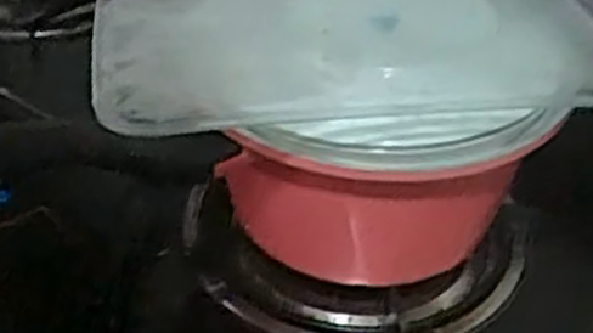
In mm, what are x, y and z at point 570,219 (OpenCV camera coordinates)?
(155, 30, 532)

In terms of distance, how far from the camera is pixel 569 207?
1.736 feet

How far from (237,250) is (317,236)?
74mm

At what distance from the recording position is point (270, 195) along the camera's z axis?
455 mm

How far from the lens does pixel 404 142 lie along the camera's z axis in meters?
0.410

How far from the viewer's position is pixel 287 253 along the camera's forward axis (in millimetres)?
498

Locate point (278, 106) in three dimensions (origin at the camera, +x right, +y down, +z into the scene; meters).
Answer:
(-0.007, -0.024, 0.377)

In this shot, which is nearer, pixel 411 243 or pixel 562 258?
pixel 411 243

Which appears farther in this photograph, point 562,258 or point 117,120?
point 562,258

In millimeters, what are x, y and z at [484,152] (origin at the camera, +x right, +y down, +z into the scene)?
(83, -6, 417)

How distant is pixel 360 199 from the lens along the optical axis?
446mm

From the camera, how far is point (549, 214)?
528 millimetres

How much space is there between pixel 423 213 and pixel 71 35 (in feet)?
1.204

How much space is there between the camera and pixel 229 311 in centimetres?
52.3

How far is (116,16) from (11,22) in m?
0.257

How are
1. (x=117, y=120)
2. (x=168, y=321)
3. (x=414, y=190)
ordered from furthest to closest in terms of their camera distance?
(x=168, y=321) → (x=414, y=190) → (x=117, y=120)

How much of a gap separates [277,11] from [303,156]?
8.7 cm

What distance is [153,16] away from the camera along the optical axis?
492 millimetres

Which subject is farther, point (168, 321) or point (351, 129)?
point (168, 321)

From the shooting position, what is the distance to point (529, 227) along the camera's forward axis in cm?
53.1

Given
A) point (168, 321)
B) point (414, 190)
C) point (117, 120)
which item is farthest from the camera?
point (168, 321)

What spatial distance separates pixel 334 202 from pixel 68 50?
1.182 ft

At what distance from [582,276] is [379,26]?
20.2 centimetres
